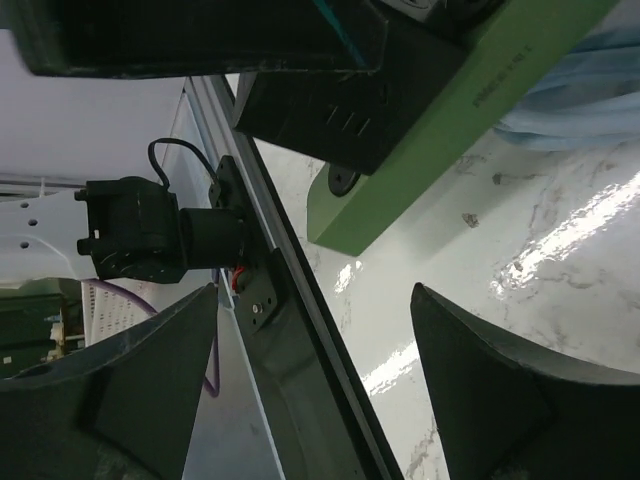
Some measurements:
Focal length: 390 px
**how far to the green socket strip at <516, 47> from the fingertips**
approximately 10.7 centimeters

